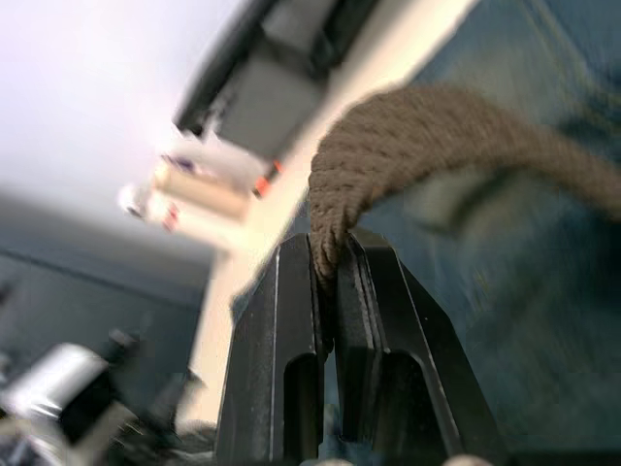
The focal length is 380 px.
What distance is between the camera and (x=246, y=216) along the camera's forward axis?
2.757ft

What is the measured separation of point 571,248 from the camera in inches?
6.51

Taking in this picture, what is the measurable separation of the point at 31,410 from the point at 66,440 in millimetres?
27

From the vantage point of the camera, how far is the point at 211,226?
781 millimetres

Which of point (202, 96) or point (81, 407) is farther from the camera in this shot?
point (202, 96)

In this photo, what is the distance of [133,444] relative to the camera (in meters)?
0.242

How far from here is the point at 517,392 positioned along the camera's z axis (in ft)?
0.536

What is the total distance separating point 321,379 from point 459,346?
2.3 centimetres

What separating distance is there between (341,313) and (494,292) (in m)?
0.158

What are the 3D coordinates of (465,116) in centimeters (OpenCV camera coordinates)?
(2.8, -2.0, 6.8)

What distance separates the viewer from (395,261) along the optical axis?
0.071 meters

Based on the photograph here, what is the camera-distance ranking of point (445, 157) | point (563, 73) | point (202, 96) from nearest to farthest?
point (445, 157) < point (563, 73) < point (202, 96)

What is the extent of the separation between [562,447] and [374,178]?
0.469 feet

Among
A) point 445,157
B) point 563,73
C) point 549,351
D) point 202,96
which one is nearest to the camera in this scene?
point 445,157

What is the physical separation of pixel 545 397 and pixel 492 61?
0.794ft

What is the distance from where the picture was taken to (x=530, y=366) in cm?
16.3

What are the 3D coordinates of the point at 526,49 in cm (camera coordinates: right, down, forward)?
(15.1, -12.4, 26.1)

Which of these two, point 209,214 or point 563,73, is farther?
point 209,214

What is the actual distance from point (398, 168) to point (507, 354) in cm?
14.6

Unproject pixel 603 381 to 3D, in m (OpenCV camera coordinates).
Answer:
(0.109, 0.056, 0.139)

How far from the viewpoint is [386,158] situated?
2.77 inches

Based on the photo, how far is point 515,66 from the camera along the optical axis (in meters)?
0.263

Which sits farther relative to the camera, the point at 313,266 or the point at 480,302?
the point at 480,302
